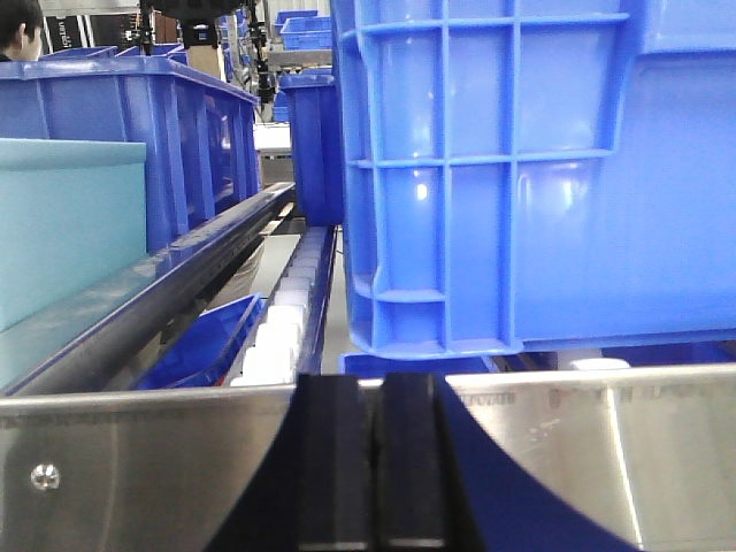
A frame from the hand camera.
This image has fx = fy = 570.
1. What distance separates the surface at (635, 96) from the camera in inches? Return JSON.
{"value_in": 8.9}
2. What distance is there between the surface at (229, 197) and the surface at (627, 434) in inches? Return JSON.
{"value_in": 24.2}
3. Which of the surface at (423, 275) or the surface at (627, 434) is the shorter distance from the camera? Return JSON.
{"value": "surface at (627, 434)"}
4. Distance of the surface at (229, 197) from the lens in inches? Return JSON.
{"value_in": 28.8}
